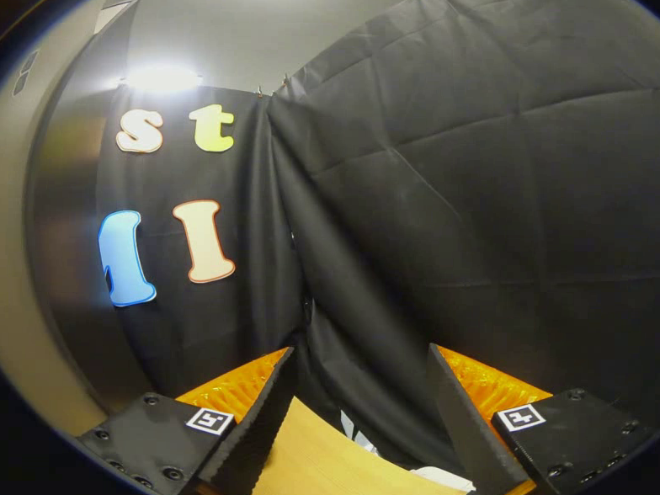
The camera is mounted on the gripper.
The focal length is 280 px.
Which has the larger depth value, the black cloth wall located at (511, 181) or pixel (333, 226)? pixel (333, 226)
